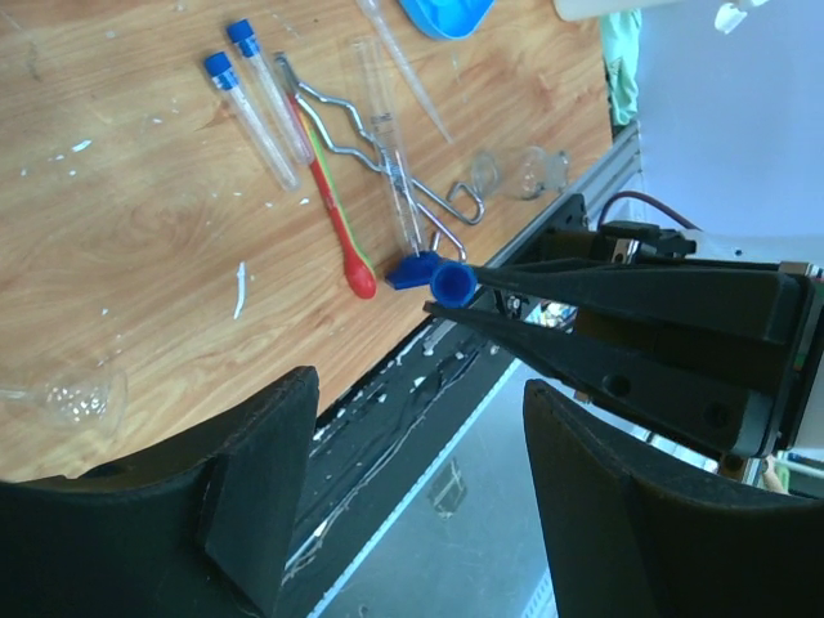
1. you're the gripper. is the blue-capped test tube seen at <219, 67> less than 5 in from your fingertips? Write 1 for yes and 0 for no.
0
